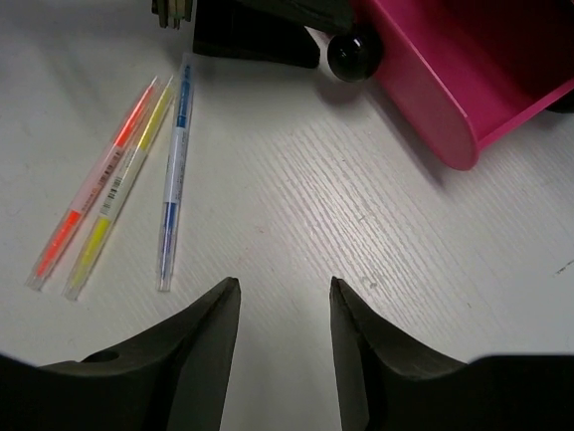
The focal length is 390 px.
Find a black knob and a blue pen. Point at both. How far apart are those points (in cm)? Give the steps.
Black knob: at (354, 54), depth ~ 20.9 cm
Blue pen: at (175, 171), depth ~ 24.6 cm
Gap across the image ~ 12.2 cm
Depth gap = 24.6 - 20.9 = 3.7 cm
Total distance = sqrt(gap across the image**2 + depth gap**2) = sqrt(12.2**2 + 3.7**2) = 12.7 cm
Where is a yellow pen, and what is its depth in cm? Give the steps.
Location: (135, 156)
Opposite edges: (67, 298), (172, 78)
Size in the image = sqrt((172 - 67)**2 + (298 - 78)**2) = 244 px
Actual size ~ 15.6 cm
Depth = focal length * actual size / size in the image = 390 * 15.6 / 244 = 24.9 cm
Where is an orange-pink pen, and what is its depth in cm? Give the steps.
Location: (104, 166)
Opposite edges: (32, 287), (156, 78)
Size in the image = sqrt((156 - 32)**2 + (287 - 78)**2) = 243 px
Actual size ~ 15.5 cm
Depth = focal length * actual size / size in the image = 390 * 15.5 / 243 = 24.9 cm
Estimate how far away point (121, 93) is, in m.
0.256
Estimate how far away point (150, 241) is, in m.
0.241
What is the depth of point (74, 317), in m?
0.237
